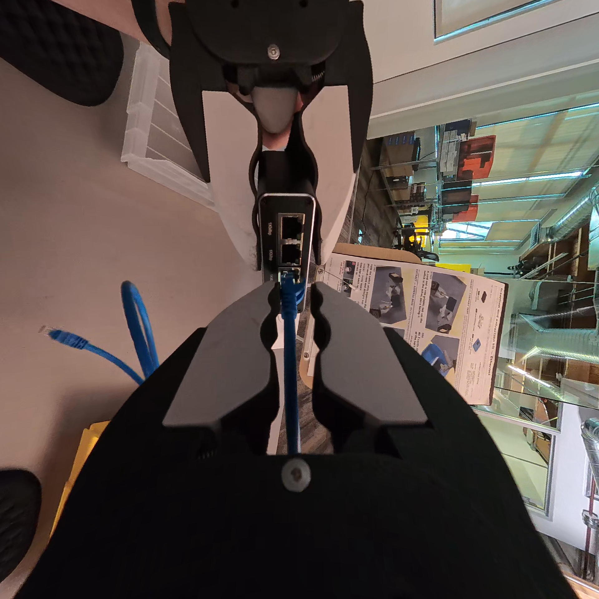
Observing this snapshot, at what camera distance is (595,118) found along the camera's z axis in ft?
10.079

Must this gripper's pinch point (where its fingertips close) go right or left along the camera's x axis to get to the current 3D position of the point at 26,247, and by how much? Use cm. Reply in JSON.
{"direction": "left", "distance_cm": 29.0}

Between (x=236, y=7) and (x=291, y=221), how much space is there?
0.306 feet

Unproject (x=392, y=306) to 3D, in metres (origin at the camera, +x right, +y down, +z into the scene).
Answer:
(0.204, 0.015, 0.549)

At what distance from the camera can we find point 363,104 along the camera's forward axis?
130 mm

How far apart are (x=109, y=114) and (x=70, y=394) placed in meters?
0.355

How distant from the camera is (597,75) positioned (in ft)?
7.344

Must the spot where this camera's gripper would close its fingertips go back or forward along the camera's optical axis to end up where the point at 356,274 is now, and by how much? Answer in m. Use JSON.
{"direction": "forward", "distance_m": 0.423}

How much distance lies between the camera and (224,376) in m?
0.076

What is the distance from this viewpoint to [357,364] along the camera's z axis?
0.080 m

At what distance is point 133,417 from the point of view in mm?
65

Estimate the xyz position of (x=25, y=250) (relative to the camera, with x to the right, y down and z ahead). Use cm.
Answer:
(-29.2, -5.3, 26.8)

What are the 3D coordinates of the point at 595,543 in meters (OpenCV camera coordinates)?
(3.099, 2.551, 2.629)

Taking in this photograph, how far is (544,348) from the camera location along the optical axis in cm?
463.6

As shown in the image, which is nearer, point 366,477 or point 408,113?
point 366,477

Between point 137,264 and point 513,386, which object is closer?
point 137,264

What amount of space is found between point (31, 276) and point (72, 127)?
176 millimetres

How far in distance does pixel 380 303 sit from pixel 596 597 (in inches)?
124.97

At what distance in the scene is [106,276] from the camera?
1.096 feet

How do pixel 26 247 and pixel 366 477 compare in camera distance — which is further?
pixel 26 247

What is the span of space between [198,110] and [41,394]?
1.192ft

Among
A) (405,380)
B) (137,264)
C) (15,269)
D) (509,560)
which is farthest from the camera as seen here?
(137,264)

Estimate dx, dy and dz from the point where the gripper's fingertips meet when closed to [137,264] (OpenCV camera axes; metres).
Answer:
(-0.234, -0.045, 0.220)

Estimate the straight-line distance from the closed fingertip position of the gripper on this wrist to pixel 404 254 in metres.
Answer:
0.485

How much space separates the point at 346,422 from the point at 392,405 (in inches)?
0.53

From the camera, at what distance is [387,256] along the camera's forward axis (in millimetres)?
563

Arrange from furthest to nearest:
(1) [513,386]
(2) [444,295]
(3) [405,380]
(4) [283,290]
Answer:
1. (1) [513,386]
2. (2) [444,295]
3. (4) [283,290]
4. (3) [405,380]
